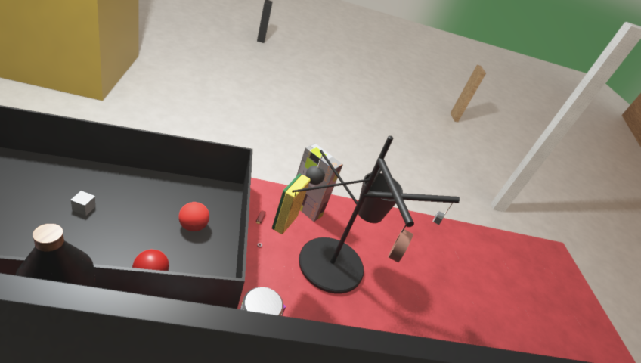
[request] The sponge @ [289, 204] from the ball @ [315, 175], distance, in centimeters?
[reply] 16.7 cm.
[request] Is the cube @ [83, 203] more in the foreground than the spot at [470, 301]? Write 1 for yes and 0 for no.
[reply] 1
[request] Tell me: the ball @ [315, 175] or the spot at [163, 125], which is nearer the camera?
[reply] The ball @ [315, 175].
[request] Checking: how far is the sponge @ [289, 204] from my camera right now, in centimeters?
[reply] 75.0 cm.
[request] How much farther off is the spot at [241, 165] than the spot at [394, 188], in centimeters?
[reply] 35.5 cm.
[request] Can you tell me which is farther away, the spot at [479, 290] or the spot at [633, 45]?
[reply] The spot at [633, 45].
